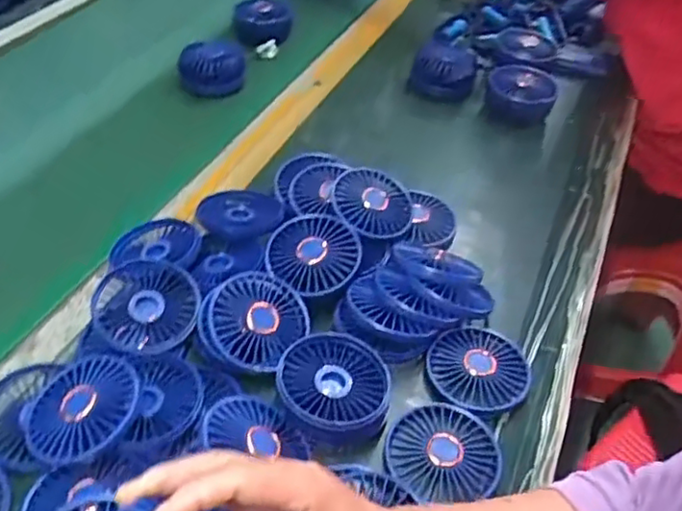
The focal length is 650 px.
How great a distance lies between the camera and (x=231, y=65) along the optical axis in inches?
31.99

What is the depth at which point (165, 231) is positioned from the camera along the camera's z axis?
61.4cm

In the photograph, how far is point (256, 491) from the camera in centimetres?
32.2

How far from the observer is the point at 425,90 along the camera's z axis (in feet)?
2.828

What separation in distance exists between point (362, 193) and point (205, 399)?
267mm

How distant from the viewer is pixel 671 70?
0.935 metres

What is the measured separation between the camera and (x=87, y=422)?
0.457 meters

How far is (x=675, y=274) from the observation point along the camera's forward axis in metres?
1.112

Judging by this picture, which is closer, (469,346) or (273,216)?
(469,346)

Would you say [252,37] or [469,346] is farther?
[252,37]

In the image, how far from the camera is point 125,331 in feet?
1.729

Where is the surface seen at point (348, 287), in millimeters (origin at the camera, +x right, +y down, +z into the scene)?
(7, 28, 568)

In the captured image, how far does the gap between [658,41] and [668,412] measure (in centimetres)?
51.4

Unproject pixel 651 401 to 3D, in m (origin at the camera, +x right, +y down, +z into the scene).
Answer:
(0.402, 0.189, 0.840)

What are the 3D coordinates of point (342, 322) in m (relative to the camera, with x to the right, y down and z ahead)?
(0.002, 0.058, 0.555)

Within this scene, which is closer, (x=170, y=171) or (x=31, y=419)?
(x=31, y=419)

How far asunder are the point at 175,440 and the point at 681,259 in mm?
954

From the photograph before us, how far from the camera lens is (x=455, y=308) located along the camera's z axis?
0.553 meters

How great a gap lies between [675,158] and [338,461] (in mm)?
687

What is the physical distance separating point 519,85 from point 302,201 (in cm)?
34.8

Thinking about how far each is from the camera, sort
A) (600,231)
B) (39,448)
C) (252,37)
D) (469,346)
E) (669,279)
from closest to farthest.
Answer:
(39,448), (469,346), (600,231), (252,37), (669,279)

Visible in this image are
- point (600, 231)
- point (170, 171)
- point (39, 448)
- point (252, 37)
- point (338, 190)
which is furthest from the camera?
point (170, 171)

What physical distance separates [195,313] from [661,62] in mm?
776
